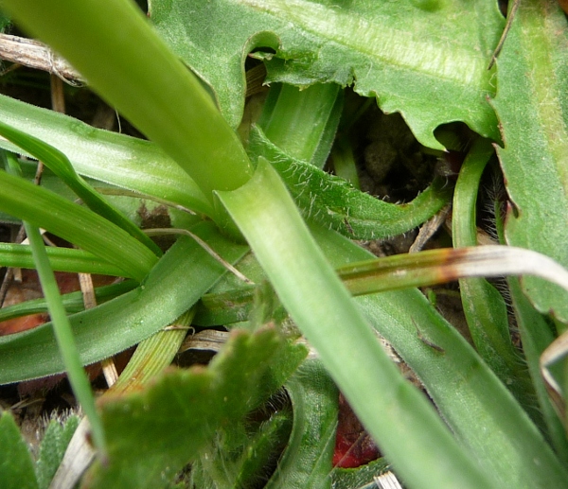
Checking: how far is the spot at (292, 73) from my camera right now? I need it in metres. 0.167 m.
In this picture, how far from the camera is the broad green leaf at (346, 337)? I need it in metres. 0.120 m.
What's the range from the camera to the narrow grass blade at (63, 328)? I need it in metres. 0.130 m.
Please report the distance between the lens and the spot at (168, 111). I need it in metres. 0.126 m.
